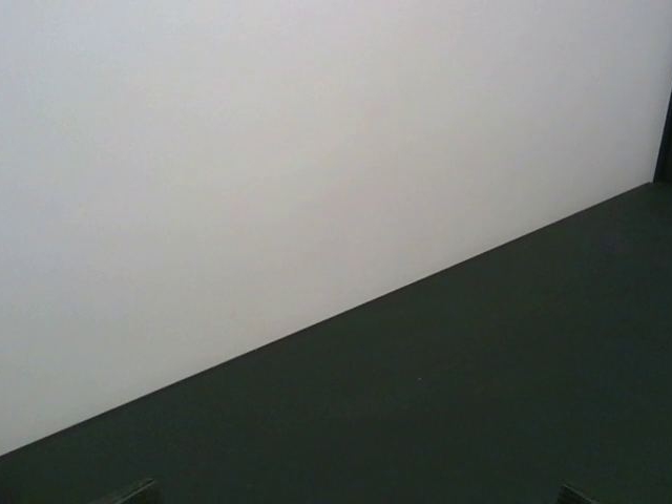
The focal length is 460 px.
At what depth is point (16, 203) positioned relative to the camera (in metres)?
0.445

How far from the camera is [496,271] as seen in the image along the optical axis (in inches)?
27.60

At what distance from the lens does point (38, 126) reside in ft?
1.399

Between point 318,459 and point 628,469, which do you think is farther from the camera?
point 318,459

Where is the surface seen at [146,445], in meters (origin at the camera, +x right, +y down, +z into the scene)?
(-0.220, 0.223, 0.536)

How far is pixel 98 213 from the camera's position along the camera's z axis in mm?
478

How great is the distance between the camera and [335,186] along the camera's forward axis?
0.574 m

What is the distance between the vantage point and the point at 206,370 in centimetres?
62.3

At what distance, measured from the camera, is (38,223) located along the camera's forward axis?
0.459 meters

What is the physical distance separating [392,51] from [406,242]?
0.255 metres

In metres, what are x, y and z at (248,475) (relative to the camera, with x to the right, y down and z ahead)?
(-0.093, 0.233, 0.482)

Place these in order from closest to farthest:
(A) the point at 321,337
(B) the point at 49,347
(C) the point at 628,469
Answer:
(C) the point at 628,469, (B) the point at 49,347, (A) the point at 321,337

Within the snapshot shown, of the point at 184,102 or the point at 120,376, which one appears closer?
the point at 184,102

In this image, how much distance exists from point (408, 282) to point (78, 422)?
0.472 m

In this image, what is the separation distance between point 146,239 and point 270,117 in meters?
0.190

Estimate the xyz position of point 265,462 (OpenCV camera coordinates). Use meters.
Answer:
(-0.077, 0.224, 0.492)

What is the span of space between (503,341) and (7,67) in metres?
0.587

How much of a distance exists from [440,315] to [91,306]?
43.3cm

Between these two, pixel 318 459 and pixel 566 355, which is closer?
pixel 318 459

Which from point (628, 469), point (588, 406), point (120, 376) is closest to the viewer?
point (628, 469)

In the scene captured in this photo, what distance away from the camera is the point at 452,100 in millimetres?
591

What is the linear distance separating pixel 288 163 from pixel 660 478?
48.6cm

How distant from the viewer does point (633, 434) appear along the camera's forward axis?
1.429 feet
